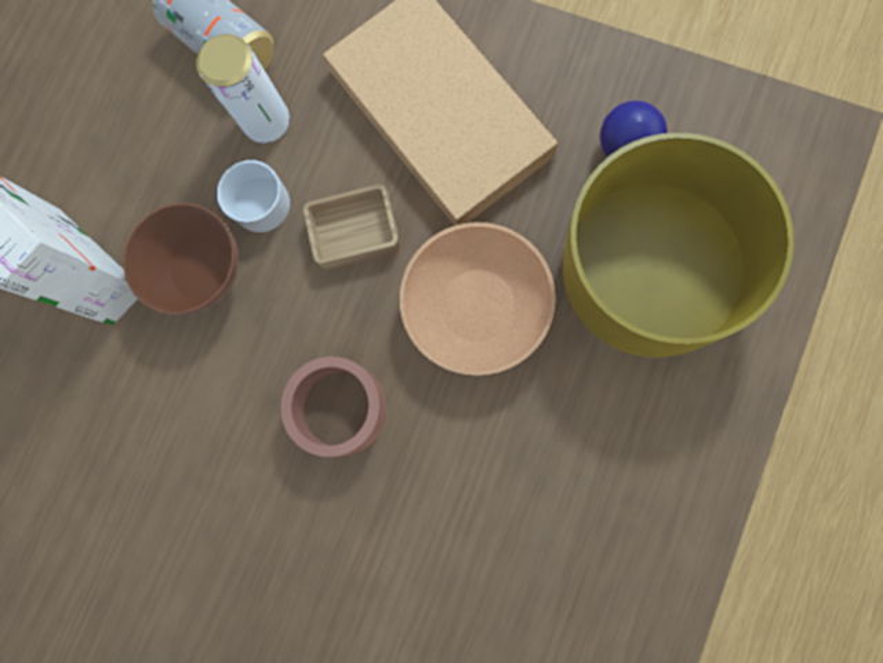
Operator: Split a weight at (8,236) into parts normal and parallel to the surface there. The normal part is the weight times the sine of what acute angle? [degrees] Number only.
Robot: 90
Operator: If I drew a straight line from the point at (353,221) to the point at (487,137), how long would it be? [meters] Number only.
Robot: 0.165
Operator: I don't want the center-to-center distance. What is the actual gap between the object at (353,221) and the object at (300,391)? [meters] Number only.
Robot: 0.100
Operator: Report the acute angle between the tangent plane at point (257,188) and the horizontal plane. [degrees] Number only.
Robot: 0
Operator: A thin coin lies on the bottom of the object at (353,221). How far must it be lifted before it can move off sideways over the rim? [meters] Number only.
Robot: 0.024
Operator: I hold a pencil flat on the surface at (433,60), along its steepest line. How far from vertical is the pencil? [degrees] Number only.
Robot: 90
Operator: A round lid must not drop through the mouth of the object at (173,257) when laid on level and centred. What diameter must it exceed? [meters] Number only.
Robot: 0.109
